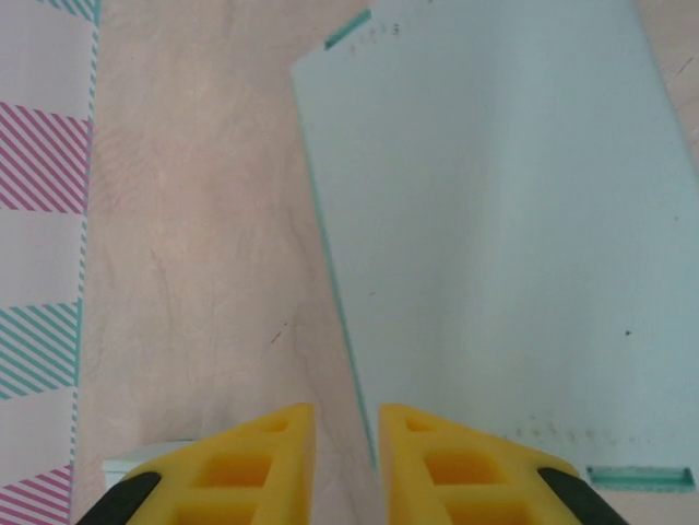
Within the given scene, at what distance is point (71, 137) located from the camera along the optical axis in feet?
1.29

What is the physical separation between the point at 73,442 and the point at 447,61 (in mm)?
509

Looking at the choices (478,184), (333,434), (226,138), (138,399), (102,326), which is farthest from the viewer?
(102,326)

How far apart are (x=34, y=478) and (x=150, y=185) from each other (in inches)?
13.17

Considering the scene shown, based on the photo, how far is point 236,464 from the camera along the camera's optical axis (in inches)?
2.81

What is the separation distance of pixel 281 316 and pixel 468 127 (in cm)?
14.3

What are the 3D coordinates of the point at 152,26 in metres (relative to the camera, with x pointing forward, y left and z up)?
(0.305, 0.137, 0.170)

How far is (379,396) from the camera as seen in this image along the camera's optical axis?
0.16 m

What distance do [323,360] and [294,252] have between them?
0.186 ft

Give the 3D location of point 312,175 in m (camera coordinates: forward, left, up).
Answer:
(0.154, 0.011, 0.032)

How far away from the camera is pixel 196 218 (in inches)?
10.83

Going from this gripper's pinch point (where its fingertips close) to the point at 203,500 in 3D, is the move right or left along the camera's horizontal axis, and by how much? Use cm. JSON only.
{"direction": "left", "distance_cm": 2.0}

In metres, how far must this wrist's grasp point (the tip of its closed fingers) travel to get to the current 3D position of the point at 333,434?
0.12

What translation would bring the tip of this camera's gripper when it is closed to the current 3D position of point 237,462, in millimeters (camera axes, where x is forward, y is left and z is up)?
(-21, 18, 2)

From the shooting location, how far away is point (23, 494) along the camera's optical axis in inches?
16.39

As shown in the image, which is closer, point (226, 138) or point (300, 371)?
point (300, 371)

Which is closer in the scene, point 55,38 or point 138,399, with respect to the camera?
point 138,399

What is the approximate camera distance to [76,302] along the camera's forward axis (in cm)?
42.2

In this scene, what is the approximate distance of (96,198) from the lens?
36.6cm

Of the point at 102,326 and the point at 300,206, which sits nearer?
the point at 300,206

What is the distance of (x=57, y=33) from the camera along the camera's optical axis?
36.9 cm

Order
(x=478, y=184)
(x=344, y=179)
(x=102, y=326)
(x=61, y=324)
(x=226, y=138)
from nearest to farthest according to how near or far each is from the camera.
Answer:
1. (x=478, y=184)
2. (x=344, y=179)
3. (x=226, y=138)
4. (x=102, y=326)
5. (x=61, y=324)

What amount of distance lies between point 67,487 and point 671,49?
1.914 ft

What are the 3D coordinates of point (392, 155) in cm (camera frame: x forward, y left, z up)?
(13.5, -1.5, 3.4)

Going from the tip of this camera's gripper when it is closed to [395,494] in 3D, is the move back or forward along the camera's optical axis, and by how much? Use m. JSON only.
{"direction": "back", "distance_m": 0.023}

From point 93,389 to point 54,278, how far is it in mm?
114

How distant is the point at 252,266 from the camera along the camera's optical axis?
0.24 meters
